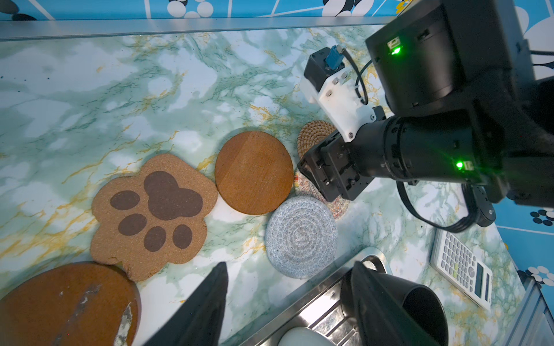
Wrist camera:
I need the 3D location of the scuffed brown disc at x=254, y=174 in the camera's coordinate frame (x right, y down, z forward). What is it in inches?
(-1.7, 0.6, 10.5)
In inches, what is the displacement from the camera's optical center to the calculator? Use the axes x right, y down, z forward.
(12.9, 7.1, 14.9)
